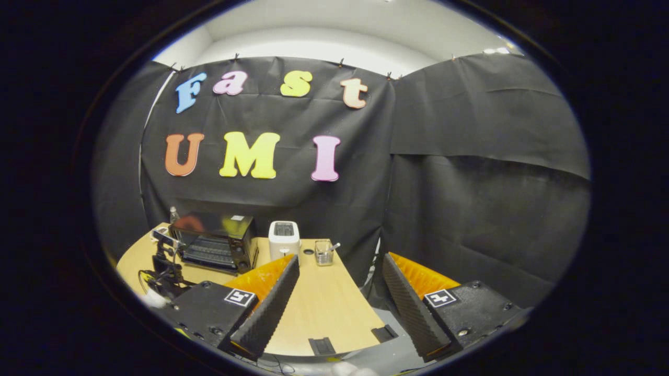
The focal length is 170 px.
1. Compute the norm of the vector from the oven near (217, 235) to point (405, 256). In m, please. Return JSON.
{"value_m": 0.946}
2. Estimate the camera's range to point (405, 256). In m, please. Return JSON.
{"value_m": 0.856}
3. Which of the oven near (217, 235) and point (386, 245) is at the greater distance from the camera? Return JSON.
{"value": "point (386, 245)"}
4. How far is point (381, 67) from me, looking through this camera in m? Return JSON.
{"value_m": 0.967}
